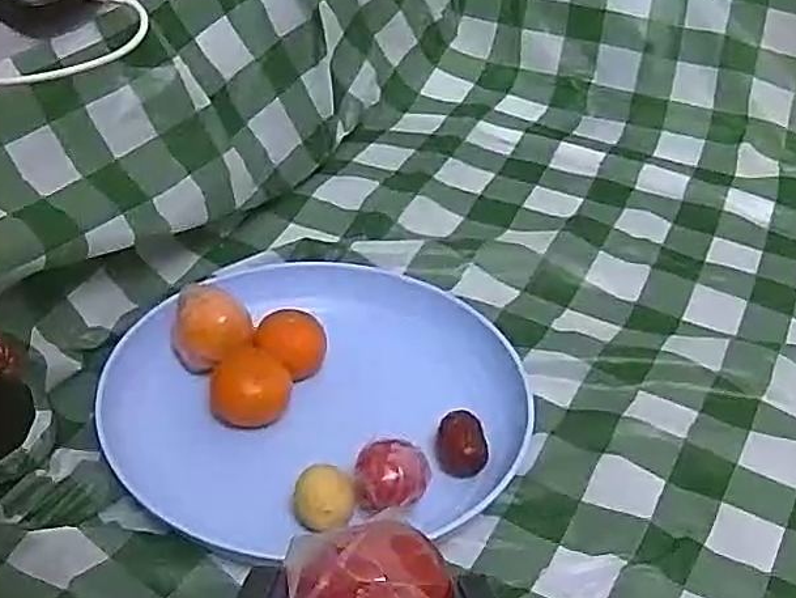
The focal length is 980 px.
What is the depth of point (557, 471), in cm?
44.5
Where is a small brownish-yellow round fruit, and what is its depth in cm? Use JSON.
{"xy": [324, 496], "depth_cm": 40.6}
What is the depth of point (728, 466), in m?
0.450
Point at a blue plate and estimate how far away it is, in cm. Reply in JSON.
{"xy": [412, 355], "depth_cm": 49.5}
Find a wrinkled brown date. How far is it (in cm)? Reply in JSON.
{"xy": [462, 449], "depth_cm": 43.0}
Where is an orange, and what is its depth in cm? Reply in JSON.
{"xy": [251, 390], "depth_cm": 44.5}
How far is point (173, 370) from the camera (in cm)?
47.6
